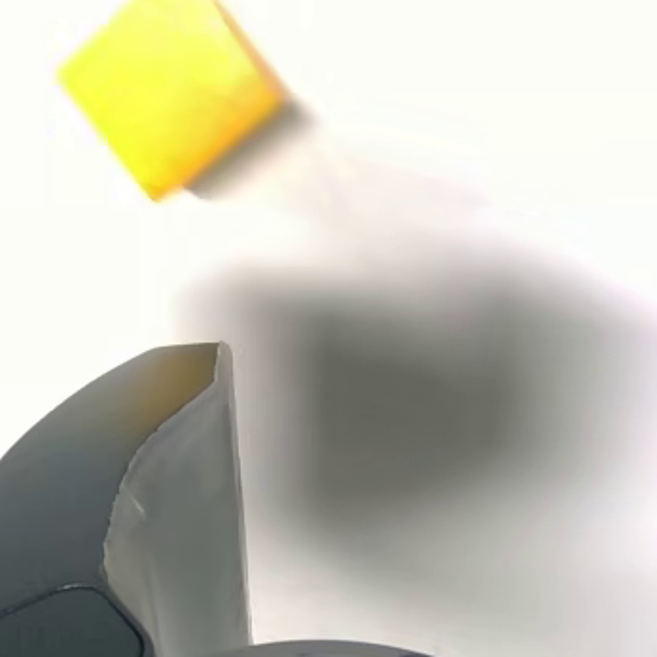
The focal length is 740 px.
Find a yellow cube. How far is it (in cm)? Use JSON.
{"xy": [173, 82], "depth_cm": 17.3}
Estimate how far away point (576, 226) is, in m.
0.21
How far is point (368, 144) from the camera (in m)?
0.21
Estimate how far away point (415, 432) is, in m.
0.25
